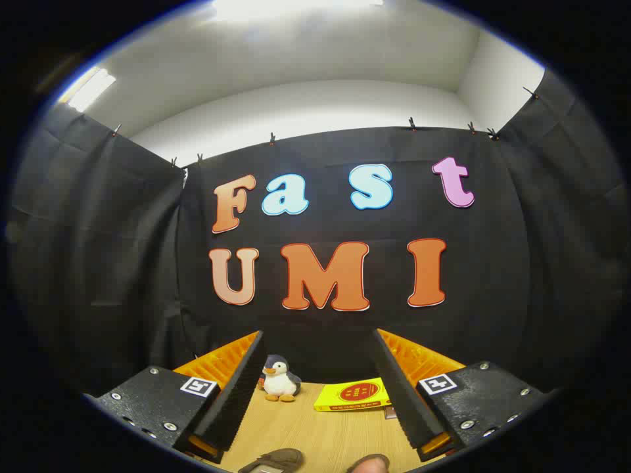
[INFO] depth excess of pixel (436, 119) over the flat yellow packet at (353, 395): 55 cm.
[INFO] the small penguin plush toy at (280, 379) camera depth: 58 cm.
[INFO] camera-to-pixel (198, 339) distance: 100 cm.
